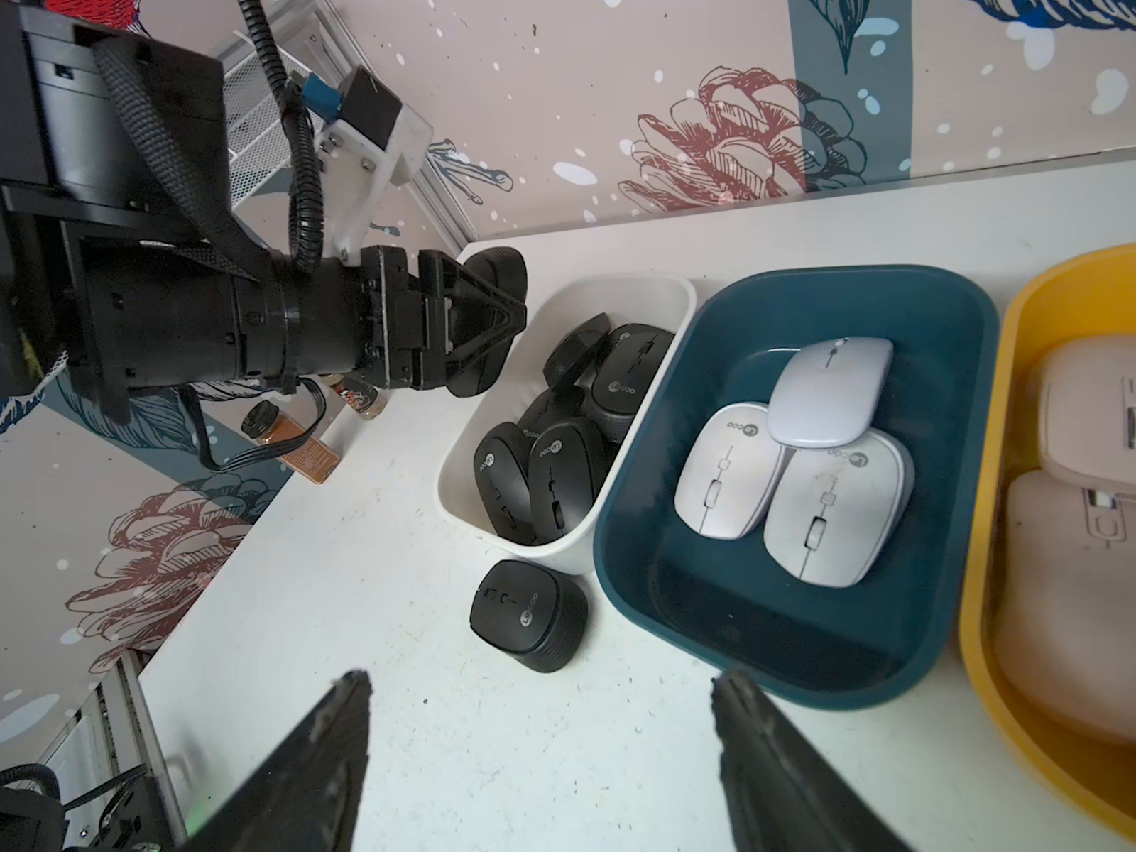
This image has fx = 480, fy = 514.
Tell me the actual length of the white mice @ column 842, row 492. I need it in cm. My estimate is 9.0 cm.
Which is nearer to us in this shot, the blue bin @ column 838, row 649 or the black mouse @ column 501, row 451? The blue bin is closest.
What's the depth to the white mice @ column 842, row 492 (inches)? The white mice @ column 842, row 492 sits about 10.4 in away.
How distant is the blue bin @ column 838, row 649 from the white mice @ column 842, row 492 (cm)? About 7.6 cm.
